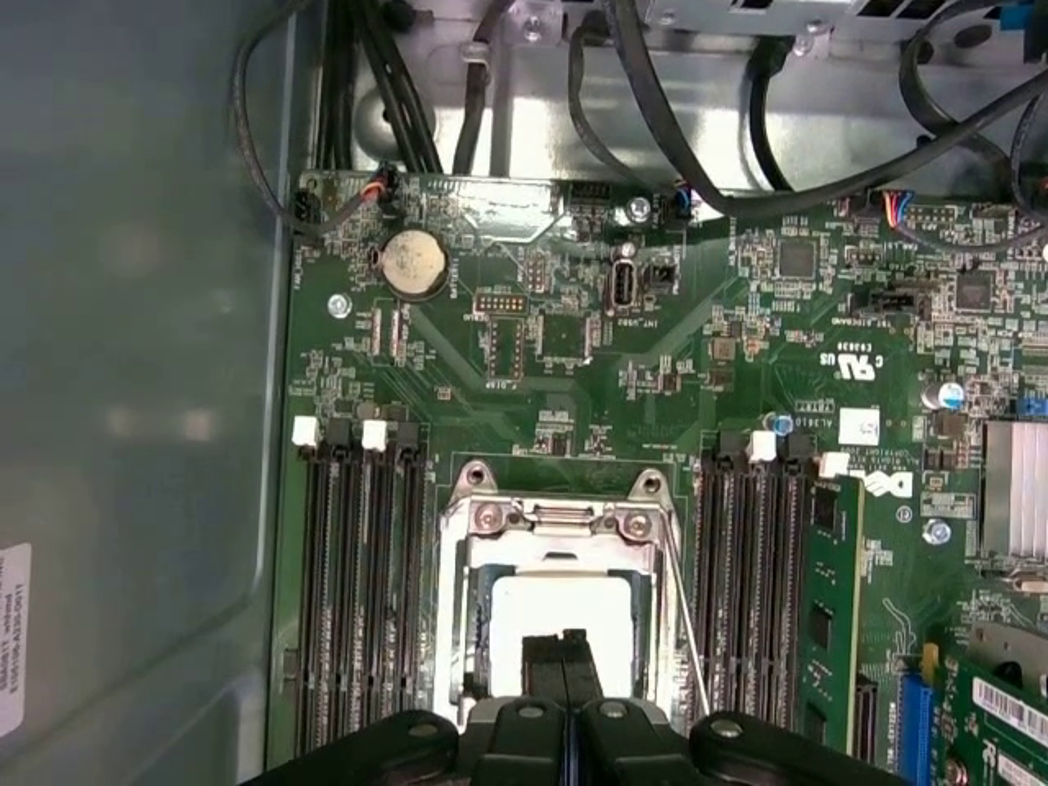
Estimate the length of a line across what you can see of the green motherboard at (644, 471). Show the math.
Real span: about 22.5 cm
Endpoints: (282, 469), (983, 474)
Apparent span = sqrt((983 - 282)^2 + (474 - 469)^2) = 701 px
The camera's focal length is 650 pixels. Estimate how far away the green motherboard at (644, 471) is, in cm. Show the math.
Depth = focal length * real span / apparent span = 650 * 22.5 / 701 = 20.9 cm
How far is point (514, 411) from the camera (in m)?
0.207
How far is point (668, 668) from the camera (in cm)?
20.4
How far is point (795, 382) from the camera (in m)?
0.208
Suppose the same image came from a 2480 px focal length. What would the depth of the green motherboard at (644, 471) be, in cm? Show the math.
Depth = focal length * real span / apparent span = 2480 * 22.5 / 701 = 79.6 cm
